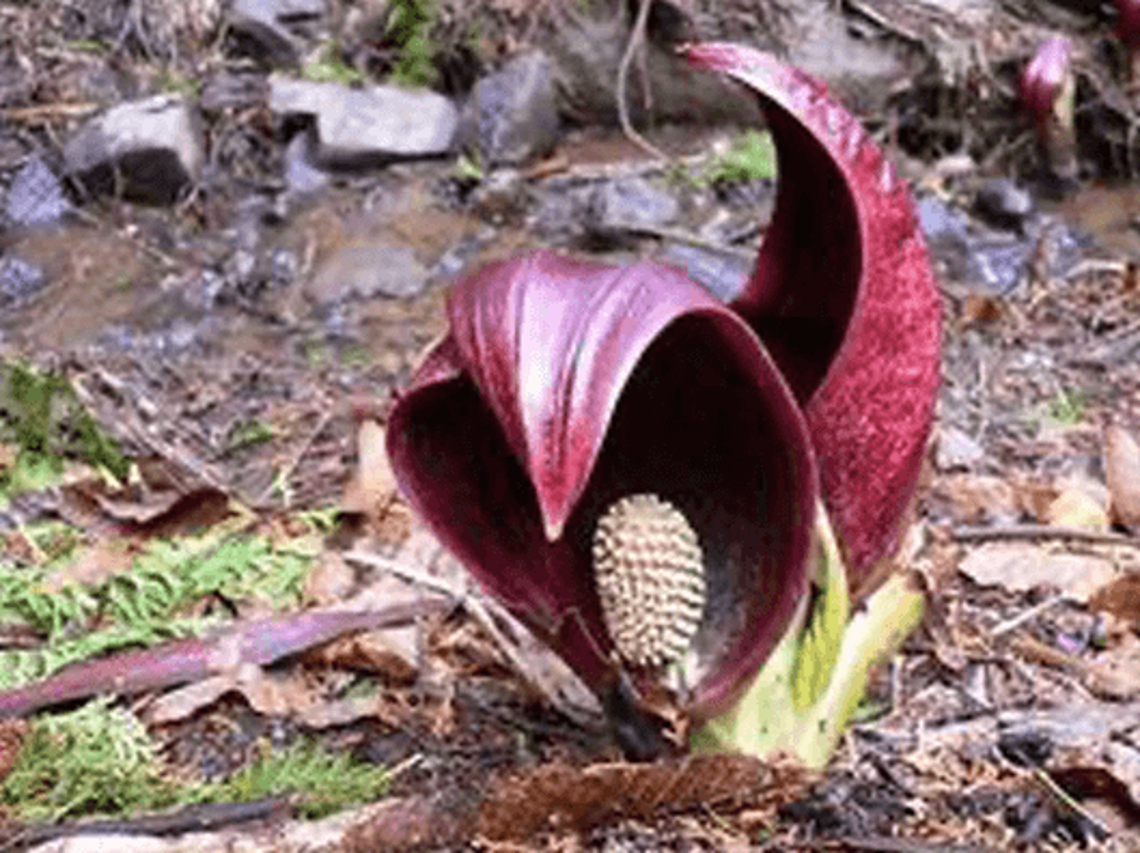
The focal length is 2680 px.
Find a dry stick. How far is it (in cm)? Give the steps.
Pixel: (481, 623)
Edge pixels: (345, 552), (589, 720)
Size in pixels = √((589 − 345)² + (720 − 552)²) = 296 px
Actual size ≈ 7.7 cm
Depth = focal length × actual size ÷ size in pixels = 2680 × 7.7 ÷ 296 = 69.7 cm
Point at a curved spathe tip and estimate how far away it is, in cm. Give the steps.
Pixel: (843, 298)
Edge pixels: (787, 65), (891, 548)
Size in pixels = √((891 − 787)² + (548 − 65)²) = 494 px
Actual size ≈ 11.3 cm
Depth = focal length × actual size ÷ size in pixels = 2680 × 11.3 ÷ 494 = 61.3 cm
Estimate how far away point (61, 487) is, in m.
0.913
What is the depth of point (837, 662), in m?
0.623
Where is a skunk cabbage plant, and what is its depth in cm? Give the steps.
Pixel: (699, 446)
Edge pixels: (608, 718), (828, 98)
Size in pixels = √((828 − 608)² + (718 − 98)²) = 658 px
Actual size ≈ 14.9 cm
Depth = focal length × actual size ÷ size in pixels = 2680 × 14.9 ÷ 658 = 60.7 cm
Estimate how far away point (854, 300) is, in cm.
60.7
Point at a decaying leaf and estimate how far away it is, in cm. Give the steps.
Pixel: (636, 793)
Edge pixels: (481, 810), (809, 776)
Size in pixels = √((809 − 481)² + (810 − 776)²) = 330 px
Actual size ≈ 7.3 cm
Depth = focal length × actual size ÷ size in pixels = 2680 × 7.3 ÷ 330 = 59.3 cm
